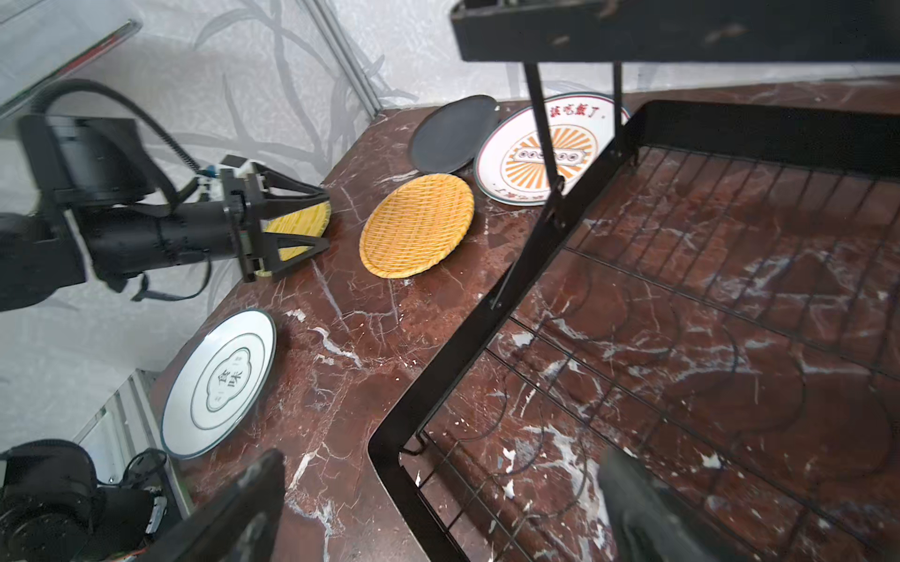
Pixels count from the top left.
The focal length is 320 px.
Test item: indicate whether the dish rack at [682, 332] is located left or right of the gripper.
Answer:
right
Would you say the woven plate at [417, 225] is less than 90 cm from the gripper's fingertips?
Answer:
Yep
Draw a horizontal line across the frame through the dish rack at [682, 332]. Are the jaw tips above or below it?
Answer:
Below
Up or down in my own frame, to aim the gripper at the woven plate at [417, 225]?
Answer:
down
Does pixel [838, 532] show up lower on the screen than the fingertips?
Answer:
Yep
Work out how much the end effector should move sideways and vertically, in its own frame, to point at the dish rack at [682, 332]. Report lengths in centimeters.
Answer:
right by 20.6 and down by 6.5
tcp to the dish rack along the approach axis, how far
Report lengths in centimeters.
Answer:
15.3
